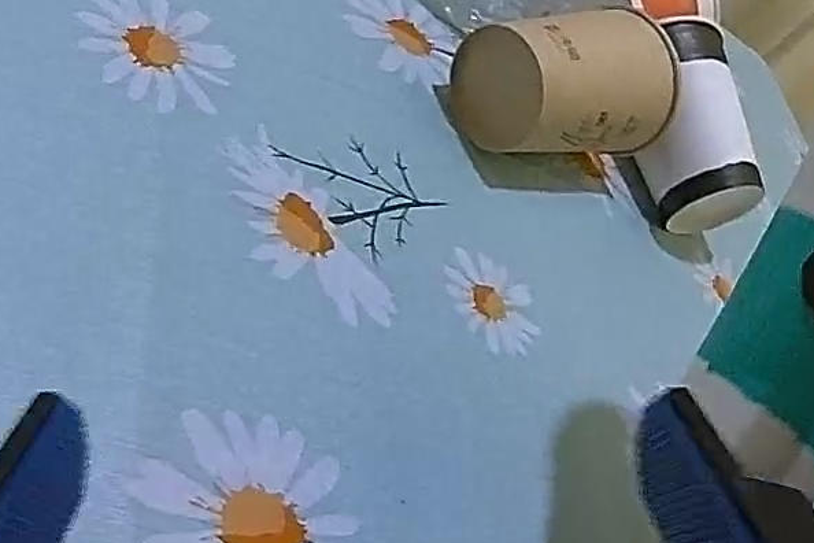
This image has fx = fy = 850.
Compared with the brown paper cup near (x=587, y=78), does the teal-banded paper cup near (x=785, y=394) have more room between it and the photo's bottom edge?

no

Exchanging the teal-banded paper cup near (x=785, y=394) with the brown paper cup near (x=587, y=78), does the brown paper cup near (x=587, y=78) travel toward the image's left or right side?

right

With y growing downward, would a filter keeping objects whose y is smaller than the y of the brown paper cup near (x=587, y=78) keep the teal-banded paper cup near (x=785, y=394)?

no

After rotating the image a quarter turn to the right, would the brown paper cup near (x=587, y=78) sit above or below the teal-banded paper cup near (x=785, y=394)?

above

